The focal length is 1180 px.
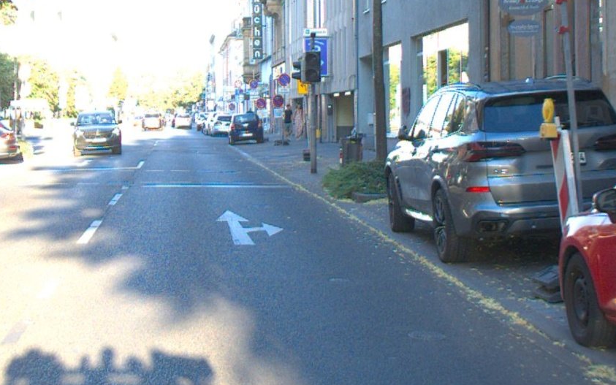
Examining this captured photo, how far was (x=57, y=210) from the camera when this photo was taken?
59.9 feet

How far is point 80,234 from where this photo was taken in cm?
1456

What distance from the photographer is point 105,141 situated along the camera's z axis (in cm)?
4488

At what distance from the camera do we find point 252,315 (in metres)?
8.98

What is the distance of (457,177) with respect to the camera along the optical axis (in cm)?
1201

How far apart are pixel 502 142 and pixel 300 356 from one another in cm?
465

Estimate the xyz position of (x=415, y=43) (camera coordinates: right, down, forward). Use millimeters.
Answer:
(3076, -4069, 33948)

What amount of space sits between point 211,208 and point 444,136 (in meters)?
6.72

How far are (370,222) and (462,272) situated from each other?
16.9 feet

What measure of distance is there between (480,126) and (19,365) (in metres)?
5.99

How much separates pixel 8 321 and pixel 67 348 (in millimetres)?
1008

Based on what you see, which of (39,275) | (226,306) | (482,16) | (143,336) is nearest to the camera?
(143,336)

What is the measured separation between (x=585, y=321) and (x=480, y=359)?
96 centimetres

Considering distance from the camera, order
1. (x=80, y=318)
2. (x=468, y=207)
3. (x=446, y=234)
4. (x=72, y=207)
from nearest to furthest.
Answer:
(x=80, y=318)
(x=468, y=207)
(x=446, y=234)
(x=72, y=207)

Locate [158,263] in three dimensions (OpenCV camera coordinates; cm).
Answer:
(-151, 68, 1188)

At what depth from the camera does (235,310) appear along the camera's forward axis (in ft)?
30.1

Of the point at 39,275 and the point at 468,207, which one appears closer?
the point at 39,275

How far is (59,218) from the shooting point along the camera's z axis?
668 inches

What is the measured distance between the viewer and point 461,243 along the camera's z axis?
1201cm

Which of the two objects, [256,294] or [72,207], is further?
[72,207]

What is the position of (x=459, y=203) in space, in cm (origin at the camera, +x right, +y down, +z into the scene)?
(149, 10, 1183)

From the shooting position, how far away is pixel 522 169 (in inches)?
452

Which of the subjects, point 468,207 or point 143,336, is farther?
point 468,207
